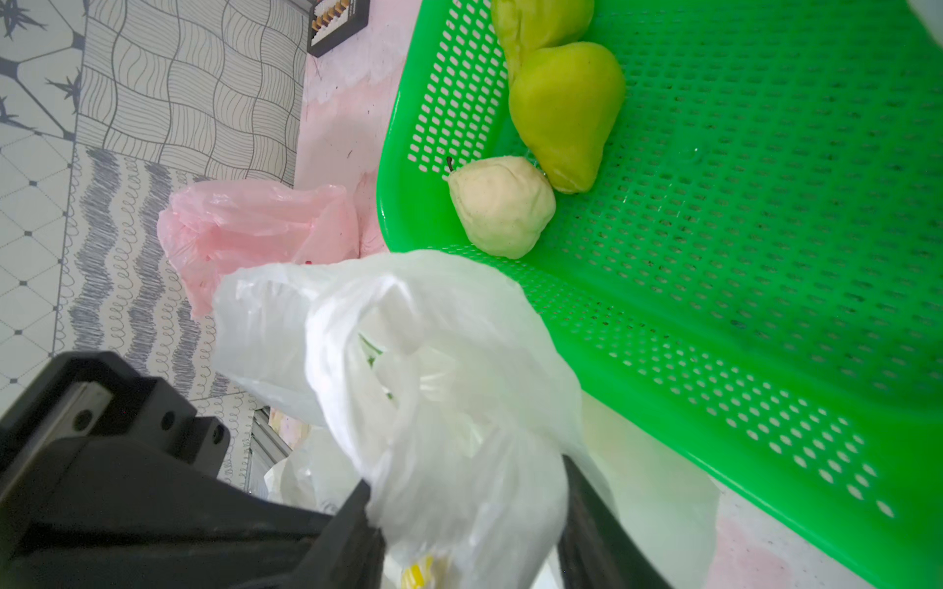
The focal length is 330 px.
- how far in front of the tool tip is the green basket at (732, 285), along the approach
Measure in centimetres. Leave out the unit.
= 11.6
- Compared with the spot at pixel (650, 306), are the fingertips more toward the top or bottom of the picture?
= bottom
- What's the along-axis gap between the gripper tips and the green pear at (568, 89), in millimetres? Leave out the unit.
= 167
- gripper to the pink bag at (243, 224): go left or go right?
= left
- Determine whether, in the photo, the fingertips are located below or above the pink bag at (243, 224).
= below
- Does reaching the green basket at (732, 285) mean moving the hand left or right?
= right
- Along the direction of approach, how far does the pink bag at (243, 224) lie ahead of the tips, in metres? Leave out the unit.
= 0.273
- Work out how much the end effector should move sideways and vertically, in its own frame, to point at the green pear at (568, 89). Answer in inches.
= right: 2.3, up: 3.9
